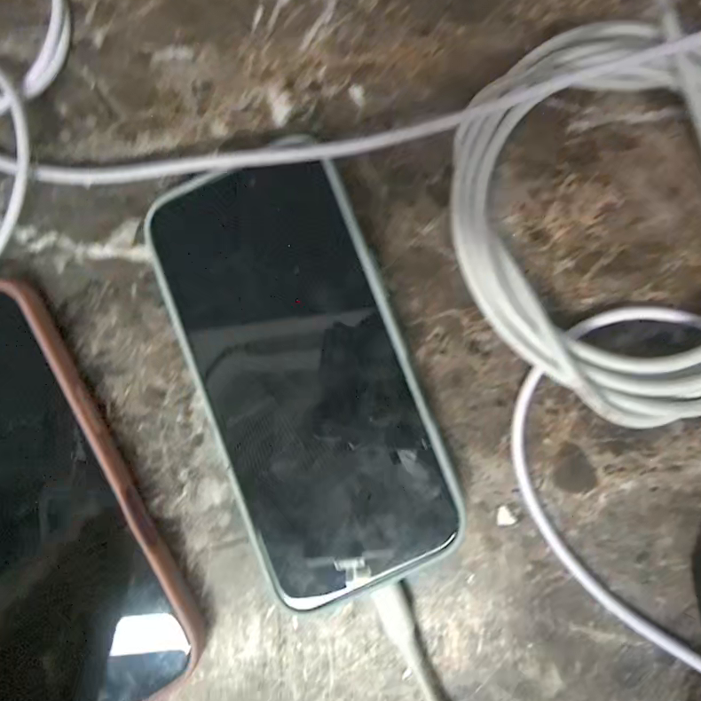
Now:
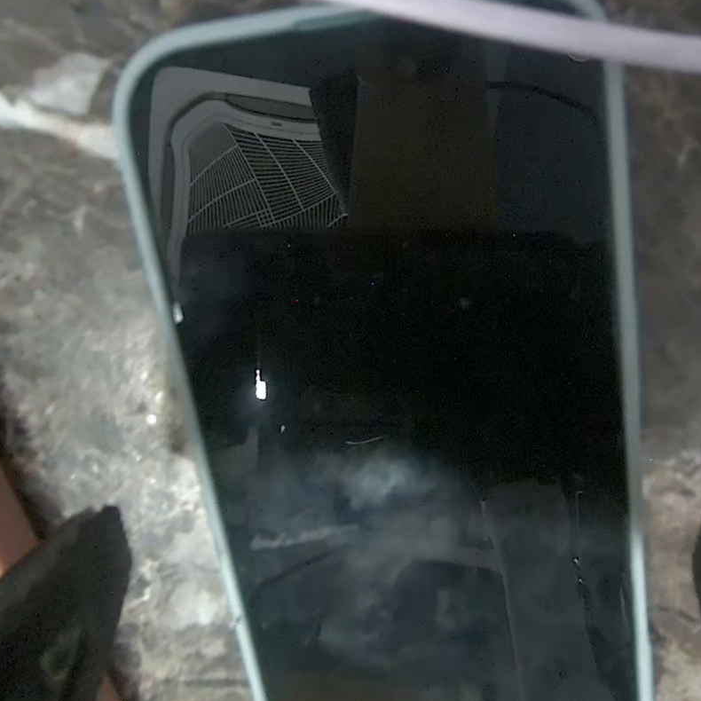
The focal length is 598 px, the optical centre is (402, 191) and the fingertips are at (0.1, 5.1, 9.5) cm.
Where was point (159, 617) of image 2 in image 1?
[192, 506]
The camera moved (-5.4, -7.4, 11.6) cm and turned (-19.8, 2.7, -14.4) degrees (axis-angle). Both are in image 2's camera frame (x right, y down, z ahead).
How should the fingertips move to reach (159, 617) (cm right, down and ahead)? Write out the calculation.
In image 1: (192, 506)
Lens distortion: small
Without the rotation = (192, 506) rotated by (19.8, -2.7, 14.4) degrees = (139, 222)
Parallax in y = 222 − 617 = -395 px
Pixels from centre = 222 − 191 = 31 px
Depth = (focal length × move down − pixels from centre × move ahead) / parallax = (598 × (-7.4) − 31 × 11.6) / (-395) = (-4425.2 − 359.6) / (-395) = -4784.8 / (-395) = 12.1 cm
Right of the camera ≈ -4.9 cm
Down from the camera ≈ 8.0 cm
From the fingertips = (right, down, depth) − fingertips = (-4.9, 8.0, 12.1) − (0.1, 5.1, 9.5) = (-5.0, 2.9, 2.6) cm
Between the fingers? no
